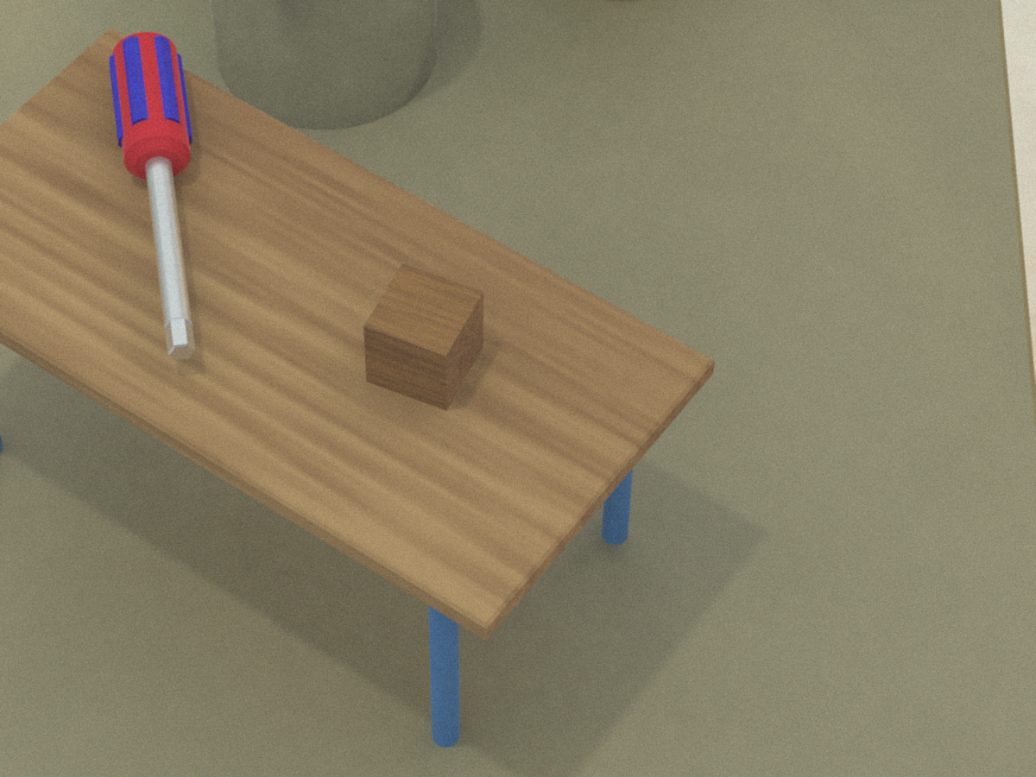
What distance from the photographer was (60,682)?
85.5 cm

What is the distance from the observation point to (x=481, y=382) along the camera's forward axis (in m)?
0.806

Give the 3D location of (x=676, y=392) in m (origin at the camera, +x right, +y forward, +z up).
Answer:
(0.046, 0.805, -0.001)

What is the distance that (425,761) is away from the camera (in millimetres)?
840

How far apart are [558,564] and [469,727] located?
0.066 m

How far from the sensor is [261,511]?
895 millimetres

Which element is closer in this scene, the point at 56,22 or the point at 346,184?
the point at 346,184

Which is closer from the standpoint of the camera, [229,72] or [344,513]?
[344,513]

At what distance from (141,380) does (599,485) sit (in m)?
0.136

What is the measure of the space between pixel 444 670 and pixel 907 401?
0.206 metres

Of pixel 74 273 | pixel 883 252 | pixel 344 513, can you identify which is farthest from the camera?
pixel 883 252

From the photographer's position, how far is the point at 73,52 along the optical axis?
3.339 feet

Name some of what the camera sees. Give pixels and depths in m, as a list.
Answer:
- block [424, 336]: 0.784 m

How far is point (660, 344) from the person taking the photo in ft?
2.675

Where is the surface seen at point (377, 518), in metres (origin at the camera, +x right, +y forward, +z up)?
(-0.039, 0.777, -0.036)

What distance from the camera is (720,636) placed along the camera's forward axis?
868mm

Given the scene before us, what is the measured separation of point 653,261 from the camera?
0.960m

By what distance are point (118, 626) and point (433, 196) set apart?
0.663 feet
